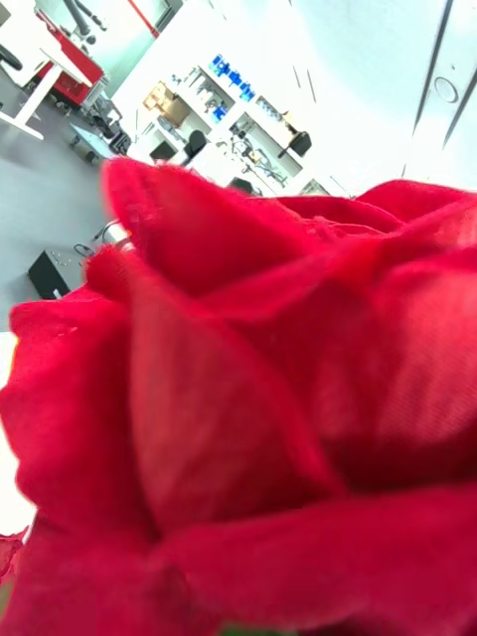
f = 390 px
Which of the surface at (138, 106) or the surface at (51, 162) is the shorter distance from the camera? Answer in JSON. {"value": "surface at (51, 162)"}
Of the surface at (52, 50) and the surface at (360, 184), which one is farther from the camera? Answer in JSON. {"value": "surface at (360, 184)"}
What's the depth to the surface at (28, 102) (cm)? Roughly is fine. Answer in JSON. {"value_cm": 368}
